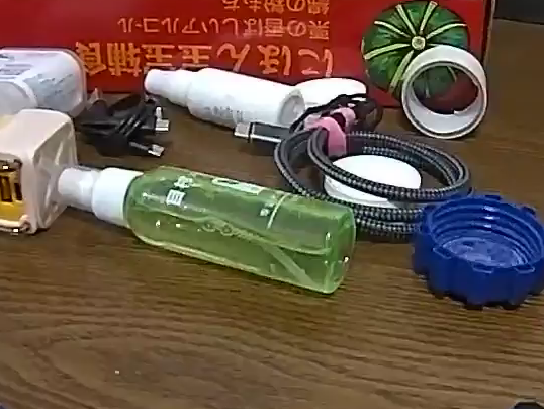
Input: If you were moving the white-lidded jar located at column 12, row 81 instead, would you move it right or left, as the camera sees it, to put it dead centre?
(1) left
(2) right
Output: 2
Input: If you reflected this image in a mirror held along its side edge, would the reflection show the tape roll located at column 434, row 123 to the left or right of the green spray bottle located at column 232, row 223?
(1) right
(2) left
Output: 2
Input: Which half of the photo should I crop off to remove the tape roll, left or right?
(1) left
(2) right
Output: 2
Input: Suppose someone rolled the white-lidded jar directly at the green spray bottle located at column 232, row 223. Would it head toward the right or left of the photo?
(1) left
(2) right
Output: 2
